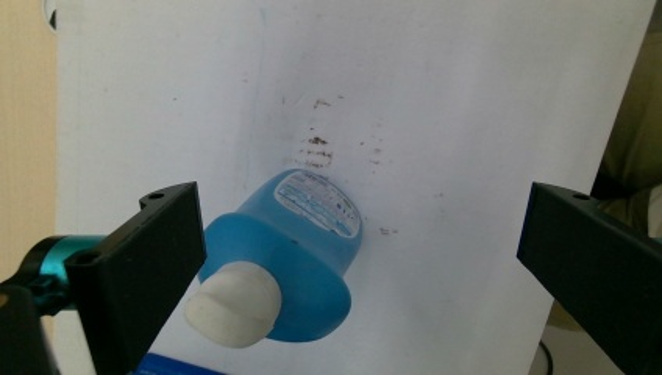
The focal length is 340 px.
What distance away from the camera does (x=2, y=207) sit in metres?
0.378

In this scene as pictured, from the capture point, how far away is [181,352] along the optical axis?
0.366m

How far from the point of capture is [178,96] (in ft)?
1.040

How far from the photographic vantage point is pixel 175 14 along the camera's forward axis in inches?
11.97

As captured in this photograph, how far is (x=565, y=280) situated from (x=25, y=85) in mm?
476

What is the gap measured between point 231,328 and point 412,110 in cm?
23.2

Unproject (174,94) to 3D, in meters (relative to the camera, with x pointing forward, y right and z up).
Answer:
(0.317, -0.148, 0.088)

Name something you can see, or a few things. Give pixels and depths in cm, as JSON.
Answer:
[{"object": "bottle", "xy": [289, 258], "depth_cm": 15.3}]

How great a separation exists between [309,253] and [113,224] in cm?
28.7

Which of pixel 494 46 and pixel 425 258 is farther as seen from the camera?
pixel 425 258

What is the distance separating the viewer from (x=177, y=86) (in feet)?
1.035

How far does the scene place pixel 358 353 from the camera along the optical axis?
340mm

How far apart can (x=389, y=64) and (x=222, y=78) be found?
15.1 centimetres

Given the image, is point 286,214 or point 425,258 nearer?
point 286,214

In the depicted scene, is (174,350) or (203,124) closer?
(203,124)

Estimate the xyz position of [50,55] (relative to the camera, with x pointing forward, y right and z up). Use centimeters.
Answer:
(33.5, -28.0, 13.2)

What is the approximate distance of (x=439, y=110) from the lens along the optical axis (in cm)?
28.9

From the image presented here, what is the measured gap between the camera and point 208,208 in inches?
13.11
